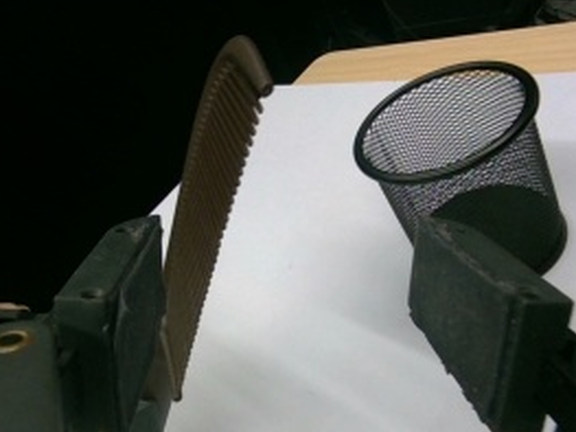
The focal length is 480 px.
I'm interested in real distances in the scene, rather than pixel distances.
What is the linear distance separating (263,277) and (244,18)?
1260 mm

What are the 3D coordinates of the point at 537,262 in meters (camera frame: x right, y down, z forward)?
(0.133, 0.025, 0.266)

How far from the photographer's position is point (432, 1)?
1.567 meters

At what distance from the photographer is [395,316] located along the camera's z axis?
0.973 feet

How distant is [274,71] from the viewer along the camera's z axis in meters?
1.581

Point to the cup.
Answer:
[461, 145]

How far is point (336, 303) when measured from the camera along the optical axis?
32.7 centimetres

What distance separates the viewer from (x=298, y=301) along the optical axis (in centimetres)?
34.4

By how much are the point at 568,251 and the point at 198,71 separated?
1260mm

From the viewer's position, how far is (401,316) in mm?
294

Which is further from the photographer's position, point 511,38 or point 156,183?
point 156,183

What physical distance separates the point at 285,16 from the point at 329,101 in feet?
3.817

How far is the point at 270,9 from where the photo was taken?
1512mm

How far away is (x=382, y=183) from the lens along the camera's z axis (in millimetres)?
239

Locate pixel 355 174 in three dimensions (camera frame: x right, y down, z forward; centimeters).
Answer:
(5.7, -3.5, 41.4)

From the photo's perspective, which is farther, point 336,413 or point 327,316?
point 327,316

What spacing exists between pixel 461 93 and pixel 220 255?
9.74 inches

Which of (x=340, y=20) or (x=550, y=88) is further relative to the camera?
(x=340, y=20)
